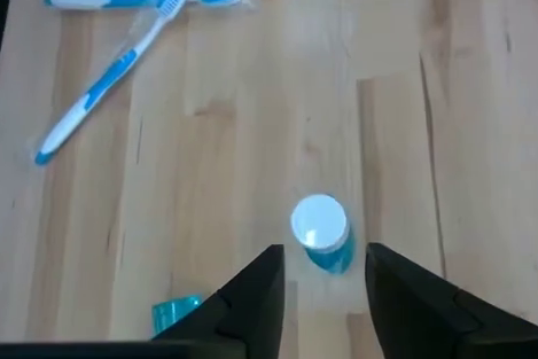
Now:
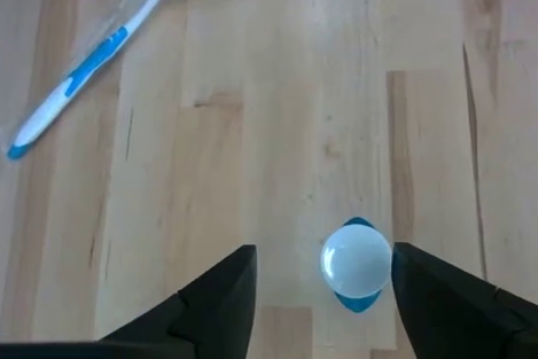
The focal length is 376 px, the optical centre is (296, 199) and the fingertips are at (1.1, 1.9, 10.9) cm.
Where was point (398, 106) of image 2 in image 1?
[367, 108]
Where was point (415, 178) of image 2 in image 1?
[382, 168]
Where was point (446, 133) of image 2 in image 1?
[407, 130]
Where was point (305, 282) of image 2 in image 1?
[291, 260]
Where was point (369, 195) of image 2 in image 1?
[344, 184]
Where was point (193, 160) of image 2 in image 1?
[194, 161]
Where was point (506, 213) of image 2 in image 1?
[458, 197]
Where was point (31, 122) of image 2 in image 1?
[55, 132]
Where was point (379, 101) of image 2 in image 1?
[350, 105]
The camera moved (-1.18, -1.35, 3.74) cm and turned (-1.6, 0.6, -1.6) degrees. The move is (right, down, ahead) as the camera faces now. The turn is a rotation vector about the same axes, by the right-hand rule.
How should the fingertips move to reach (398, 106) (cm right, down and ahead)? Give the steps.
Same point in image 1: (367, 108)
Lens distortion: small
Without the rotation = (367, 108) rotated by (1.6, -0.6, 1.6) degrees = (366, 99)
Disparity in x = 366 - 398 = -32 px
Pixels from centre = 366 - 296 = 70 px
Depth = (focal length · move right - pixels from centre · move ahead) / disparity = (376 · (-1.18) - 70 · 3.74) / (-32) = (-443.68 - 261.8) / (-32) = -705.48 / (-32) = 22.0 cm
Right of the camera = (x - centre x) · depth / focal length = (398 - 296) · 22.0 / 376 = 6.0 cm
Down from the camera = (y - centre y) · depth / focal length = (106 - 199) · 22.0 / 376 = -5.4 cm
Offset = (right, down, depth) - fingertips = (6.0, -5.4, 22.0) - (1.1, 1.9, 10.9) = (4.9, -7.3, 11.1) cm
Between the fingers? no
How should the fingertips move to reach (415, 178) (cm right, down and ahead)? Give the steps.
Same point in image 1: (382, 168)
Lens distortion: small
Without the rotation = (382, 168) rotated by (1.6, -0.6, 1.6) degrees = (379, 160)
Disparity in x = 379 - 415 = -36 px
Pixels from centre = 379 - 296 = 83 px
Depth = (focal length · move right - pixels from centre · move ahead) / disparity = (376 · (-1.18) - 83 · 3.74) / (-36) = (-443.68 - 310.42) / (-36) = -754.1 / (-36) = 20.9 cm
Right of the camera = (x - centre x) · depth / focal length = (415 - 296) · 20.9 / 376 = 6.6 cm
Down from the camera = (y - centre y) · depth / focal length = (178 - 199) · 20.9 / 376 = -1.2 cm
Offset = (right, down, depth) - fingertips = (6.6, -1.2, 20.9) - (1.1, 1.9, 10.9) = (5.5, -3.1, 10.0) cm
Between the fingers? no
